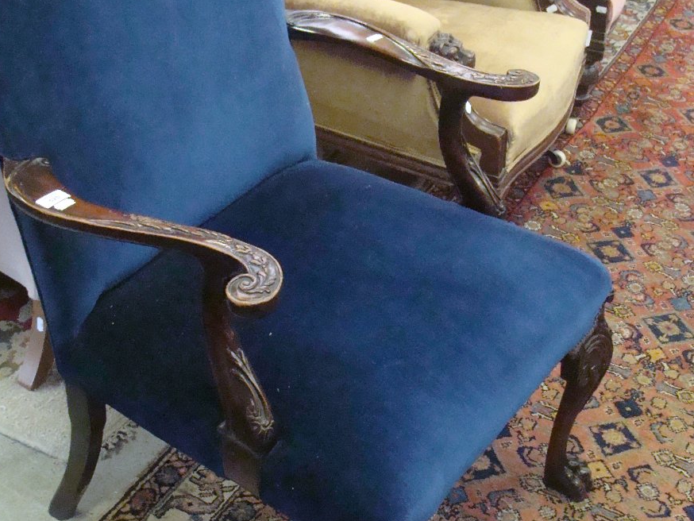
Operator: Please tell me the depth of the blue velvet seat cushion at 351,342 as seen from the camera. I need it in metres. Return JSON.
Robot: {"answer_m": 1.764}
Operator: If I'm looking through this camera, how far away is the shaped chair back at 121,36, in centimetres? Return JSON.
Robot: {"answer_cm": 180.6}
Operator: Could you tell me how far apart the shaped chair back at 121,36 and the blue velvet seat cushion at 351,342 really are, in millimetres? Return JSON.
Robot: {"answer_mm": 499}
